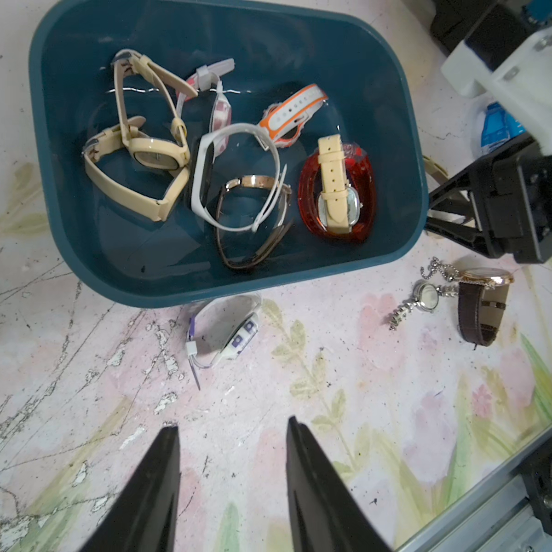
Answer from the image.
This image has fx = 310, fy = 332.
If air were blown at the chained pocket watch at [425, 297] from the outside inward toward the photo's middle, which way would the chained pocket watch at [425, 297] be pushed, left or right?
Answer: Left.
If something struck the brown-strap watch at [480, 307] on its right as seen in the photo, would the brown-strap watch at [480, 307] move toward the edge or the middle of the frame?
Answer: The middle.
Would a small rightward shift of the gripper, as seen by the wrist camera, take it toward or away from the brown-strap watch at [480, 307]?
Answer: Toward.
